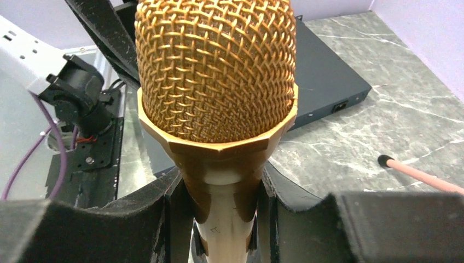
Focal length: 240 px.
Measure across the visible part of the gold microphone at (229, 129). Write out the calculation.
Physical size ≈ 4.4 cm
Edges: (148, 132), (288, 128)
Apparent size = √((288 - 148)² + (132 - 128)²) = 140 px
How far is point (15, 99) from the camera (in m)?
0.540
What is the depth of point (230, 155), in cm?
7.1
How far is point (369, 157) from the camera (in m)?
0.430
